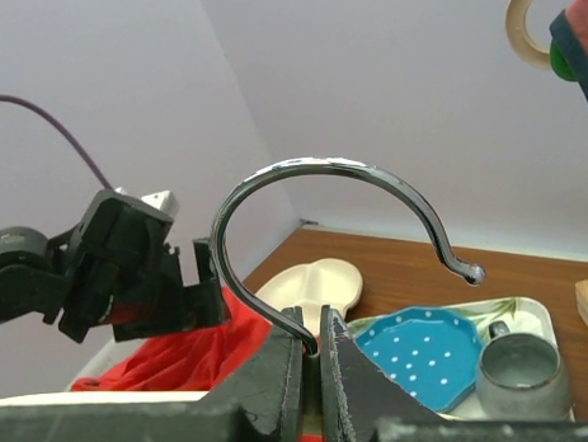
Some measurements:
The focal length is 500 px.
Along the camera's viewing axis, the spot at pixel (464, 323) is 0.66 m out.
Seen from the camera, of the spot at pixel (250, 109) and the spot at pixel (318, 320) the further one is the spot at pixel (250, 109).
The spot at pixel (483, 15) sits 0.65 m from the camera.
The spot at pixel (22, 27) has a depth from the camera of 0.75 m.
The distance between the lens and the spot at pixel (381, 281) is 0.85 m.
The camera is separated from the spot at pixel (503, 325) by 0.56 m.
